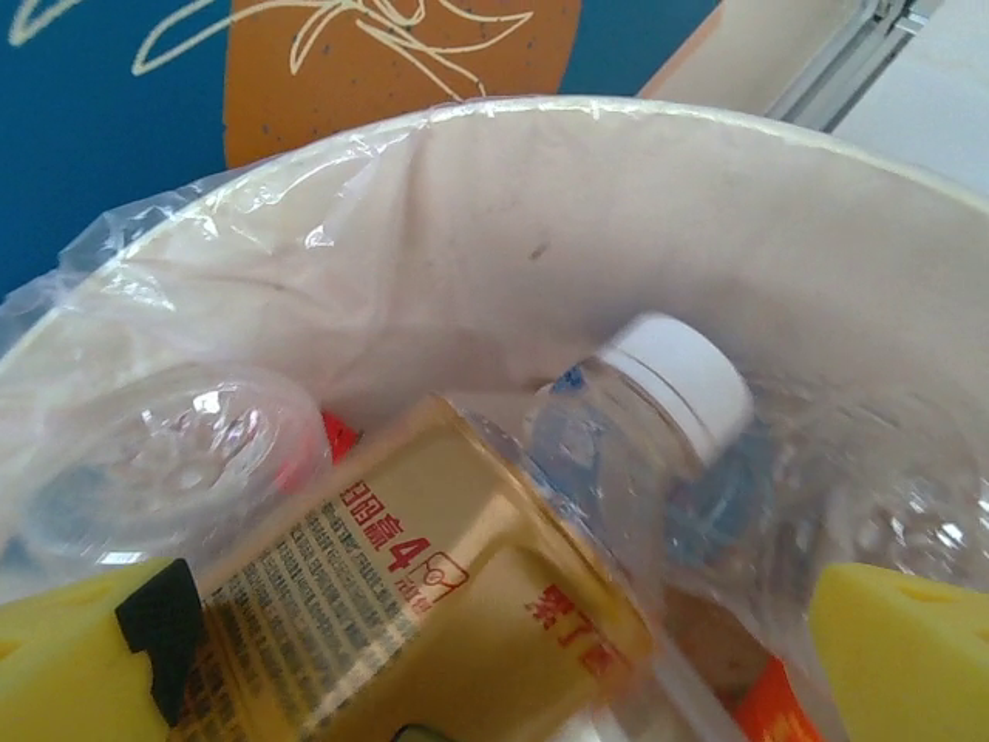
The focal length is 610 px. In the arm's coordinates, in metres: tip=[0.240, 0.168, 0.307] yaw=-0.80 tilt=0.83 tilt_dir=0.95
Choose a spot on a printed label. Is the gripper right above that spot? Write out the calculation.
Printed label: pixel (448, 588)
Where the gripper would land: (505, 596)
Offset right in the picture ~ -0.009 m
Offset up in the picture ~ 0.001 m
Picture right, in the arm's axes = (cos(yaw), sin(yaw)) = (cos(-0.80), sin(-0.80)) = (0.697, -0.717)
Picture up, in the arm's axes = (-sin(yaw), cos(yaw)) = (0.717, 0.697)
Move = offset right * picture right + offset up * picture up = -0.009 * (0.697, -0.717) + 0.001 * (0.717, 0.697) = (-0.006, 0.007) m
Goal = tip + move = (0.240, 0.168) + (-0.006, 0.007) = (0.234, 0.175) m
Distance to move = sqrt((-0.006)**2 + 0.007**2) = 0.009 m
Lined up (within 0.02 m)? 0.009 < 0.02, so yes
